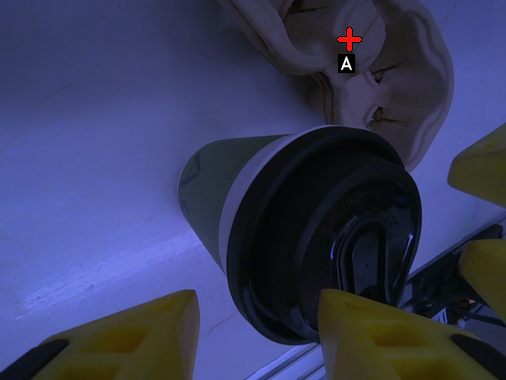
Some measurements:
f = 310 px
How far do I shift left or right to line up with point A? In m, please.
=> Lining my fingers up with point A takes a sideways move of 0.053 m to the right.
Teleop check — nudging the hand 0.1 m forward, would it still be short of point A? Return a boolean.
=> true
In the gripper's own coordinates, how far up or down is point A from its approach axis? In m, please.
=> In the gripper's frame, point A sits relative to its pointing line, up or down, at 0.073 m up.
